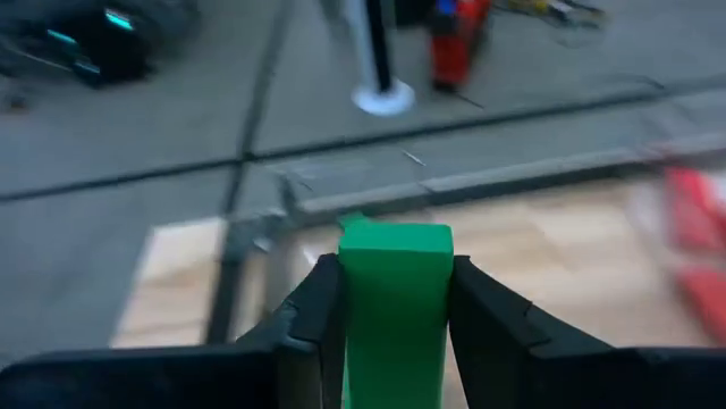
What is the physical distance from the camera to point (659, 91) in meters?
1.688

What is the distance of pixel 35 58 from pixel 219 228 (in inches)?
134.70

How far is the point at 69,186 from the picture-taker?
2030 mm

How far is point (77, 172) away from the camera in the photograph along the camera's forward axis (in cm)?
210.3

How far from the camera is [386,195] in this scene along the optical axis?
43.5 cm

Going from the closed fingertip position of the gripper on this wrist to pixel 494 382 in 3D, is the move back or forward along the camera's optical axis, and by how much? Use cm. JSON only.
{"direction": "back", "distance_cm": 3.6}

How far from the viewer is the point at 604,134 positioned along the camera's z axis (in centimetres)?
159.0

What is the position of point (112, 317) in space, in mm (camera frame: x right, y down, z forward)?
(-995, 430, 1429)

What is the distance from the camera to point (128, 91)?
2.612m

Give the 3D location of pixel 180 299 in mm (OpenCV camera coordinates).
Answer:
(-210, 103, 413)

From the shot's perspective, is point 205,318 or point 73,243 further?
point 73,243

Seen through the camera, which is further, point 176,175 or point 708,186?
point 176,175

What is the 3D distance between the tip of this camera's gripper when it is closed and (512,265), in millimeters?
298

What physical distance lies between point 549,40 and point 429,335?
2.466m

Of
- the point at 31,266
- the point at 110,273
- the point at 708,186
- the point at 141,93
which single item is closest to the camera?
the point at 708,186

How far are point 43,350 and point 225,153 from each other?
3.666 feet

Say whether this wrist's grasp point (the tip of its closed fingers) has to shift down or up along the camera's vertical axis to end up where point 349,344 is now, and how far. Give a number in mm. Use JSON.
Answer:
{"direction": "down", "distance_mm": 19}

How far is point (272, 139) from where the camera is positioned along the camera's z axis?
6.449 ft

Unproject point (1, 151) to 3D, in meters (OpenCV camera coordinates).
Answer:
(-2.406, -0.371, 2.404)

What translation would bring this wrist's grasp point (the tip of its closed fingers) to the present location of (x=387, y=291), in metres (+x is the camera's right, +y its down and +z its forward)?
(-0.005, 0.003, -0.014)

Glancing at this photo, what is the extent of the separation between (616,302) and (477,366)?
32.6 cm

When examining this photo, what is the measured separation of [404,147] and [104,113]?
2120 millimetres

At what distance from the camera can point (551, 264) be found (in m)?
0.365

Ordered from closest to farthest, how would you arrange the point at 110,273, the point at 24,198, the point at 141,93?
1. the point at 110,273
2. the point at 24,198
3. the point at 141,93

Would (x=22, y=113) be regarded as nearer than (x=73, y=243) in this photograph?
No

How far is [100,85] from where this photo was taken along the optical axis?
2745 mm

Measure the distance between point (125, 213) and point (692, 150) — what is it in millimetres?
2096
